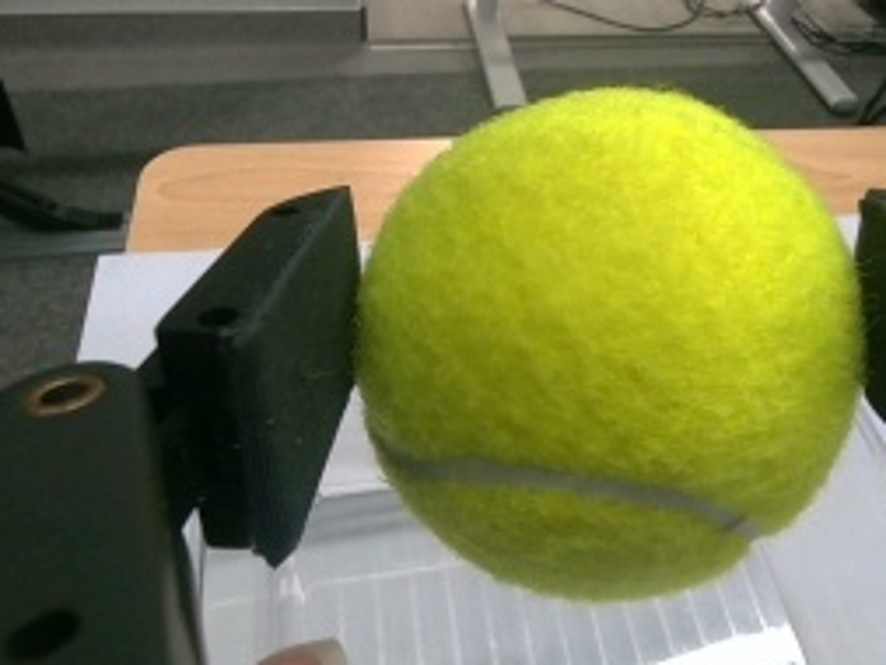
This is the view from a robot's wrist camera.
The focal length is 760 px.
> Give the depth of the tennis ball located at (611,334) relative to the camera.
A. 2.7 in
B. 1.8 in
A. 2.7 in
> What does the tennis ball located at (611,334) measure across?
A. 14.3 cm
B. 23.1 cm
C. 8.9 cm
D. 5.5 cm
D. 5.5 cm
